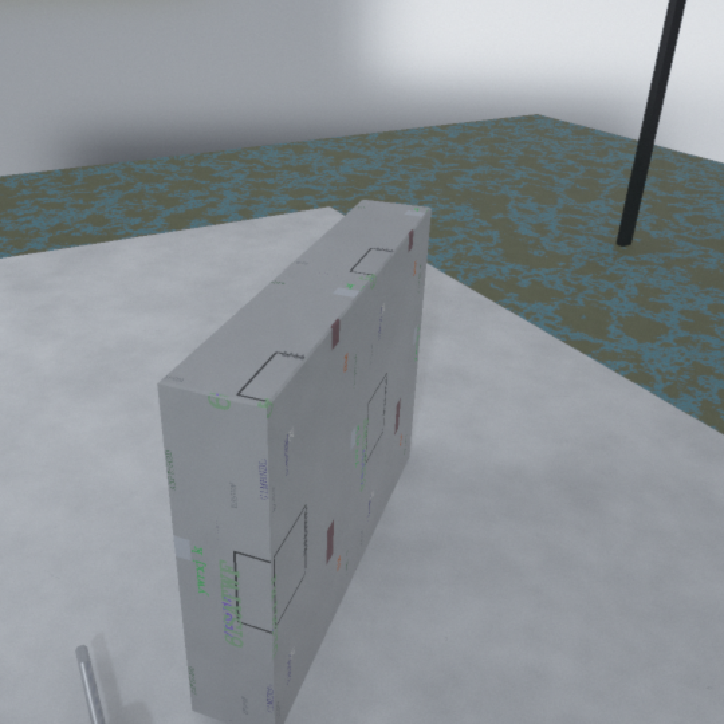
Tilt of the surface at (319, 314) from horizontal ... 0 degrees
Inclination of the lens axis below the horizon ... 29 degrees
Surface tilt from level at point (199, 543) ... 90 degrees
